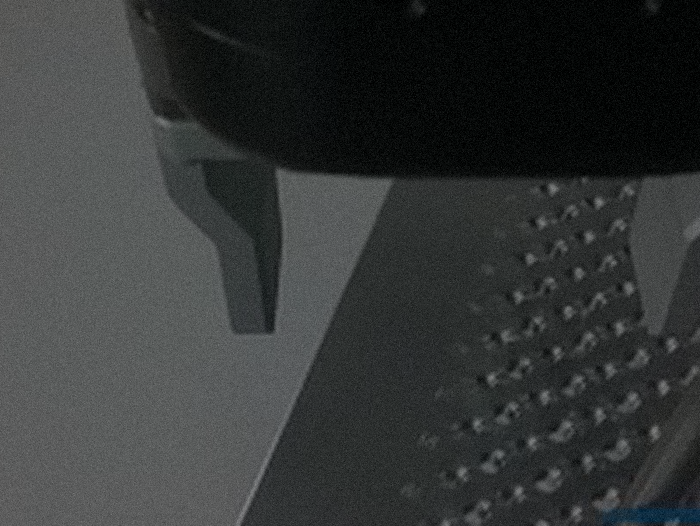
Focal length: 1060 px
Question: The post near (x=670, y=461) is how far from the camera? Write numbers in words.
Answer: ten inches

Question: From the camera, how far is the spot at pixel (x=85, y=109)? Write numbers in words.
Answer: eighteen inches

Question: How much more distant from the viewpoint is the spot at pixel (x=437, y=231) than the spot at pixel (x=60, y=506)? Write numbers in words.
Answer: three inches

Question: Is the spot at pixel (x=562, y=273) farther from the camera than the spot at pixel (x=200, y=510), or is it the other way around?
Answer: the spot at pixel (x=562, y=273)

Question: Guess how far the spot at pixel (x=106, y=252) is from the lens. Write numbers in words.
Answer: sixteen inches

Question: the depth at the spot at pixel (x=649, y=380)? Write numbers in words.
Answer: fifteen inches

